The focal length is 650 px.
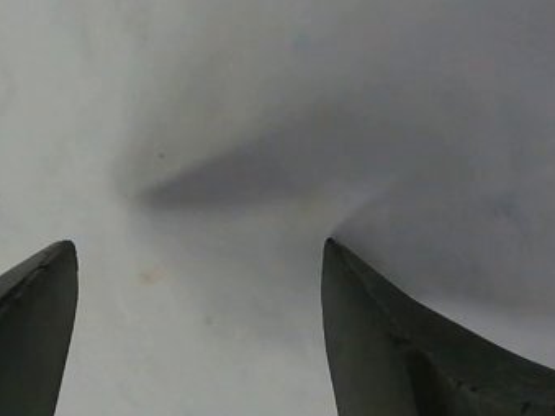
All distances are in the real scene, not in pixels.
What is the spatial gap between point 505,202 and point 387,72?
3.7 cm

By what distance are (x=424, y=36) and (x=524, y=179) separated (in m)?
0.036

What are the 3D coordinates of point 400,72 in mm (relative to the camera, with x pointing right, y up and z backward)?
(24, 27, -130)

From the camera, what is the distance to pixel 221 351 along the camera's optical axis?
0.179 meters

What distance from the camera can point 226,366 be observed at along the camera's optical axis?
0.594ft

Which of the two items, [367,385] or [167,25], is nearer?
[367,385]

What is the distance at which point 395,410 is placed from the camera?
8.7 cm

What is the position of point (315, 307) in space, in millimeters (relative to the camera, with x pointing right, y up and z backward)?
(9, -25, -163)

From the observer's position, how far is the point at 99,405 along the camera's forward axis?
20.5cm

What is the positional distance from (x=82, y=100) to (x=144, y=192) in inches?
1.08

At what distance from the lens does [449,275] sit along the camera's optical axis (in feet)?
0.490

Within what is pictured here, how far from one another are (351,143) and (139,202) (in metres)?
0.057

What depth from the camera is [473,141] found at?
0.133 meters

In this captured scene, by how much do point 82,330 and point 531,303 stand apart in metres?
0.123

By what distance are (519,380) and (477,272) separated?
7.4 cm

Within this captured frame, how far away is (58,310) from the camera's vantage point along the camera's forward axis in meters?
0.129

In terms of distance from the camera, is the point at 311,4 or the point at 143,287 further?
the point at 143,287

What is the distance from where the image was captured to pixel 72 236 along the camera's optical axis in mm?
174

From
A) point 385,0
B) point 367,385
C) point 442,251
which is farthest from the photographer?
point 442,251

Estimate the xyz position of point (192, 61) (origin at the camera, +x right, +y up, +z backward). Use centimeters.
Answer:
(-1.9, 3.3, -14.1)

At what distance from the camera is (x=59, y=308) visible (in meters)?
0.131

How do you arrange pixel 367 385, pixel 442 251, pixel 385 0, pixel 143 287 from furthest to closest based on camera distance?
pixel 143 287
pixel 442 251
pixel 385 0
pixel 367 385

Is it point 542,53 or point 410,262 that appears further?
point 410,262
